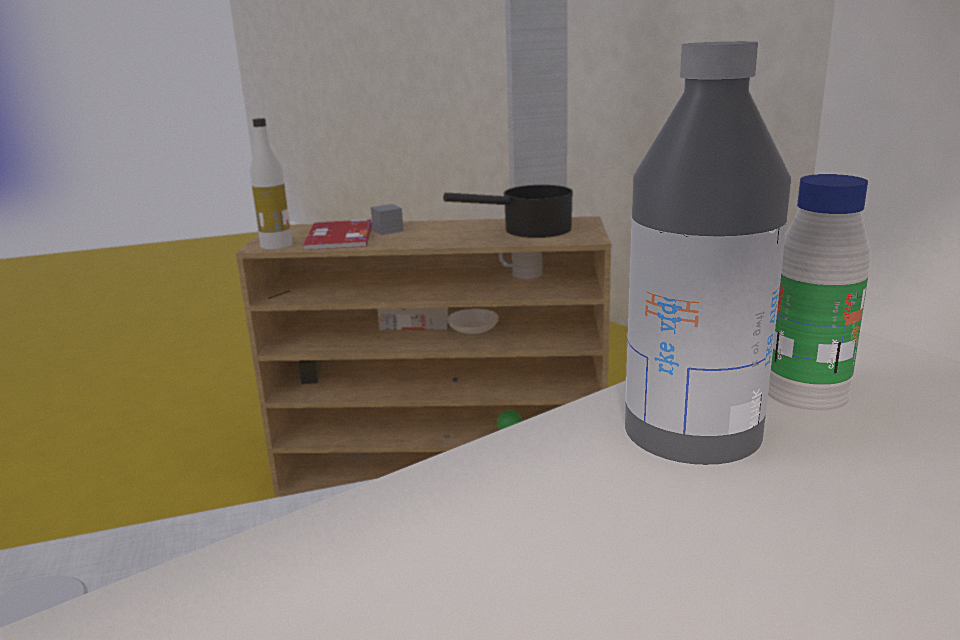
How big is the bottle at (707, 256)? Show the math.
Physical size: about 18.1 cm
Opposite edges: (699, 464), (717, 42)
Size in pixels = sqrt((717 - 699)^2 + (464 - 42)^2) = 422 px
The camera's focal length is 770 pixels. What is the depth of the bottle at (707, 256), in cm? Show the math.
Distance from the camera = focal length * physical size / size in pixels = 770 * 18.1 / 422 = 33.0 cm
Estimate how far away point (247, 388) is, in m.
2.712
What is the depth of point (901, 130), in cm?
43.7
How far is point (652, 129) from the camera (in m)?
2.761
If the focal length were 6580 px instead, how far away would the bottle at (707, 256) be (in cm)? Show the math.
Distance from the camera = focal length * physical size / size in pixels = 6580 * 18.1 / 422 = 282.2 cm
